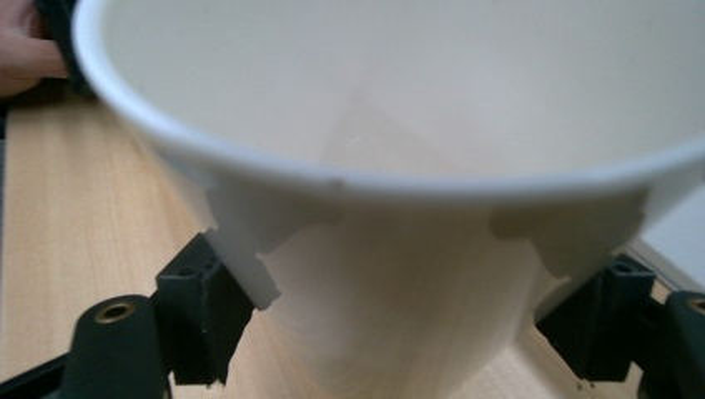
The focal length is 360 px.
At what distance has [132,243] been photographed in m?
0.203

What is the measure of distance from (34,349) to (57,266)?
44 mm

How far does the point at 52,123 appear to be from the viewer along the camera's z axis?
265mm

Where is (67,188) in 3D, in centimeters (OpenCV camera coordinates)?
(-18.0, -0.7, 22.7)

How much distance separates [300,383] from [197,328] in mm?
106

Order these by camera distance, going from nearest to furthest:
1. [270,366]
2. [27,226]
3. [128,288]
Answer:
[270,366] → [128,288] → [27,226]

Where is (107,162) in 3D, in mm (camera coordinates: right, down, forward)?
(-165, -25, 242)

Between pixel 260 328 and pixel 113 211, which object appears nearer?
pixel 260 328

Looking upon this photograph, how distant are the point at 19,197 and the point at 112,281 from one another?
0.314 ft

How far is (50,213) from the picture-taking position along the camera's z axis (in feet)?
0.702

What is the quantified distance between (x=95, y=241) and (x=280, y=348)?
0.413ft

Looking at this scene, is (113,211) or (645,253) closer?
(645,253)

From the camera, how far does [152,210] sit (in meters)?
0.218

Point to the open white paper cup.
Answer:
(399, 200)

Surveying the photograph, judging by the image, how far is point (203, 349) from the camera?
0.225 ft

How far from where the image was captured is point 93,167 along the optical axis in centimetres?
23.9

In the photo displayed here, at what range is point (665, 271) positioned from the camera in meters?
0.187

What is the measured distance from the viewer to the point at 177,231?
20.9 centimetres
